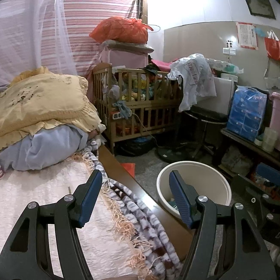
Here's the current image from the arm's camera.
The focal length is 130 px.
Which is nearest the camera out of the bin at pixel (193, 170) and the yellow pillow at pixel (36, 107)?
yellow pillow

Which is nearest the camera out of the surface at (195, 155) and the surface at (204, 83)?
surface at (204, 83)

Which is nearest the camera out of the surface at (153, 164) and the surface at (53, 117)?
surface at (53, 117)

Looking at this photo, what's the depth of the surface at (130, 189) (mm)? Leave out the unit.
373

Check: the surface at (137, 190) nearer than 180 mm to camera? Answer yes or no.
No

